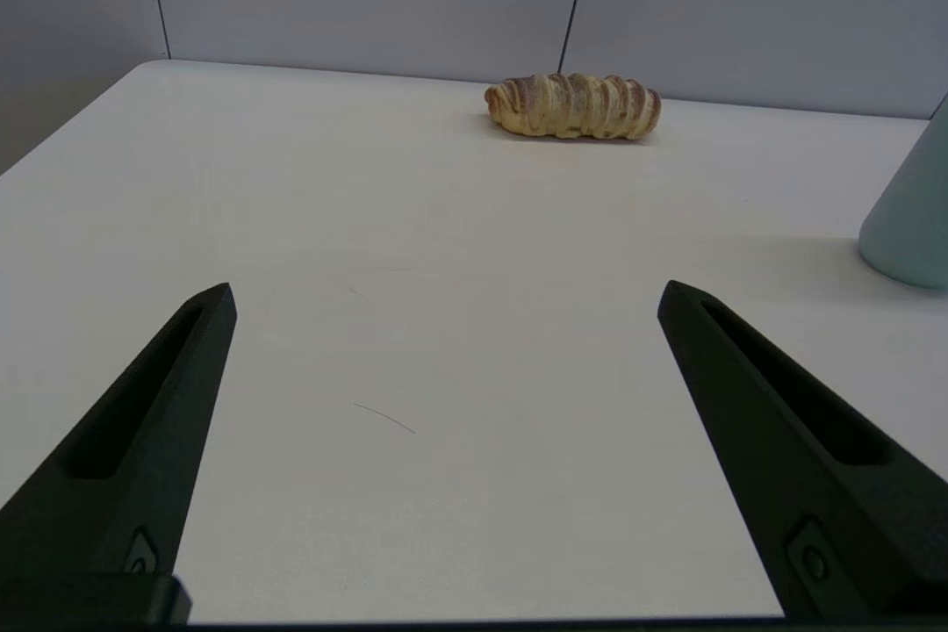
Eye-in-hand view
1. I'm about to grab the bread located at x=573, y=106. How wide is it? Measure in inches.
About 2.1 in
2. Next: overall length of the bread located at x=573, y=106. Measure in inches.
About 5.9 in
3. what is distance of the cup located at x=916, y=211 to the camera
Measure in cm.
About 33.4 cm
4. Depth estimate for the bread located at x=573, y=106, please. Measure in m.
About 0.468 m
